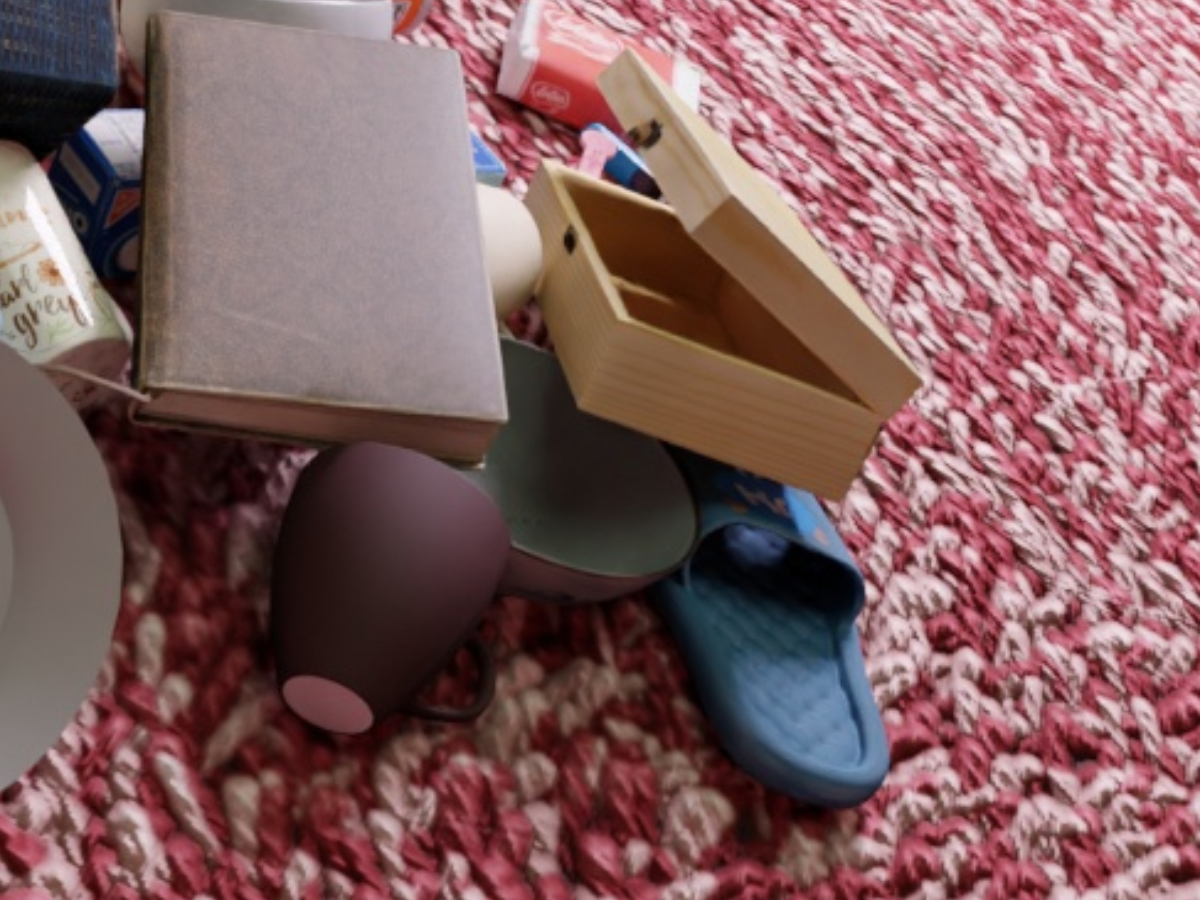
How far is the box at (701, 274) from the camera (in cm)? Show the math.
Endpoints: (539, 170), (859, 476)
True span: about 20.3 cm
Span in pixels = sqrt((859 - 539)^2 + (476 - 170)^2) = 443 px
Focal length: about 2260 px
Depth = focal length * true span / span in pixels = 2260 * 20.3 / 443 = 103.6 cm
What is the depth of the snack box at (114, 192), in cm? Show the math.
Endpoints: (75, 230), (472, 129)
True span: about 19.3 cm
Span in pixels = sqrt((472 - 75)^2 + (230 - 129)^2) = 410 px
Depth = focal length * true span / span in pixels = 2260 * 19.3 / 410 = 106.4 cm
